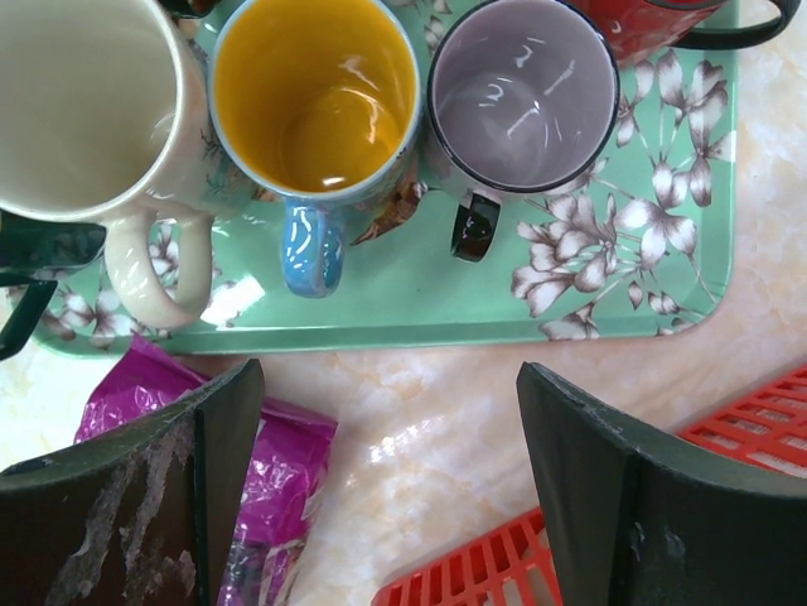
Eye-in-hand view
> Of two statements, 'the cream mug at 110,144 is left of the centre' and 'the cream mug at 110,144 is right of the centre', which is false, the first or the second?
the second
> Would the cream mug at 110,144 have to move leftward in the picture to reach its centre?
no
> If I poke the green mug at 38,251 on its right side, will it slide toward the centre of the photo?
no
